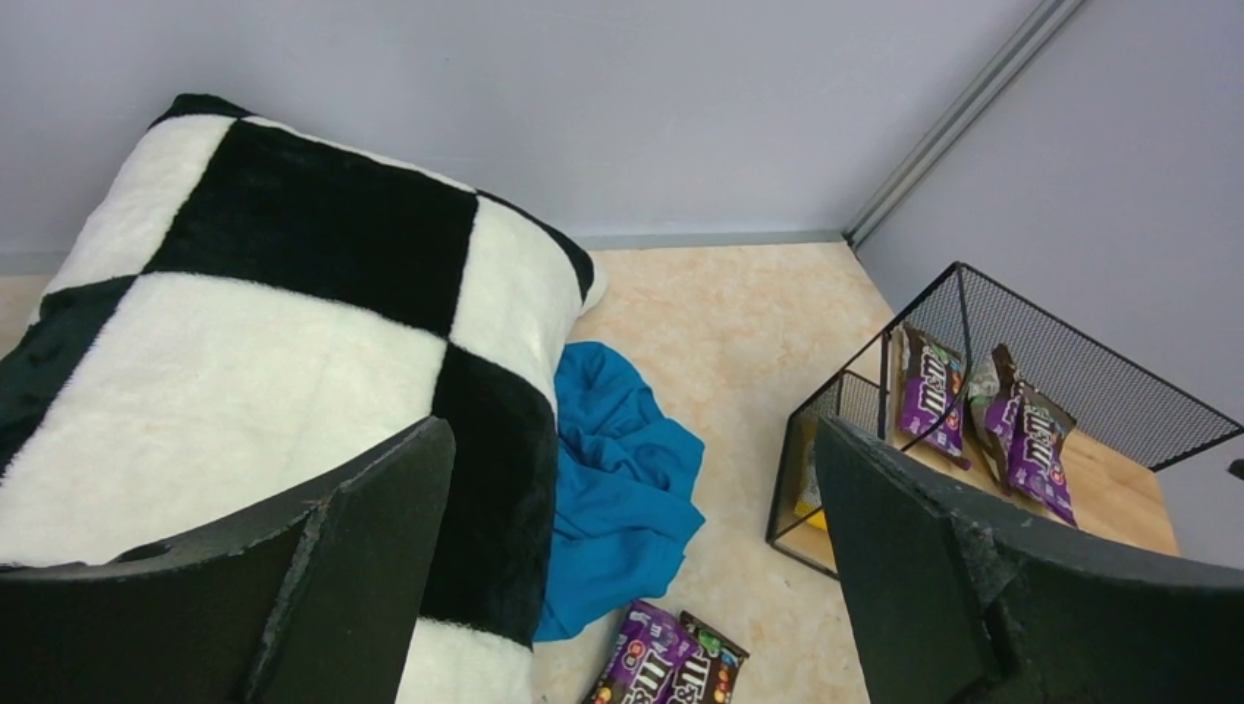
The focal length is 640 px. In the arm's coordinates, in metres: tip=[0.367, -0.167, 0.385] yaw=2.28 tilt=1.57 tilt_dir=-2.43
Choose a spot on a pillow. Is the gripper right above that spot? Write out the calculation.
Pillow: pixel (304, 297)
Spot straight below the gripper: (479, 656)
Offset right in the picture ≈ -0.126 m
Offset up in the picture ≈ 0.158 m
Picture right, in the arm's axes = (cos(yaw), sin(yaw)) = (cos(2.28), sin(2.28)) = (-0.651, 0.759)
Picture up, in the arm's axes = (-sin(yaw), cos(yaw)) = (-0.759, -0.651)
Move = offset right * picture right + offset up * picture up = -0.126 * (-0.651, 0.759) + 0.158 * (-0.759, -0.651) = (-0.038, -0.198) m
New position = tip + move = (0.367, -0.167) + (-0.038, -0.198) = (0.329, -0.365) m
Distance to move = sqrt((-0.038)^2 + (-0.198)^2) = 0.202 m
Lined up (within 0.02 m)? 0.202 >= 0.02, so no
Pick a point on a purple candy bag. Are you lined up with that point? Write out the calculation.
Purple candy bag: pixel (930, 363)
Spot straight below the gripper: (479, 656)
Offset right in the picture ≈ 0.324 m
Offset up in the picture ≈ 0.247 m
Picture right, in the arm's axes = (cos(yaw), sin(yaw)) = (cos(2.28), sin(2.28)) = (-0.651, 0.759)
Picture up, in the arm's axes = (-sin(yaw), cos(yaw)) = (-0.759, -0.651)
Move = offset right * picture right + offset up * picture up = 0.324 * (-0.651, 0.759) + 0.247 * (-0.759, -0.651) = (-0.398, 0.085) m
New position = tip + move = (0.367, -0.167) + (-0.398, 0.085) = (-0.031, -0.082) m
Distance to move = sqrt((-0.398)^2 + 0.085^2) = 0.407 m
Lined up (within 0.02 m)? 0.407 >= 0.02, so no
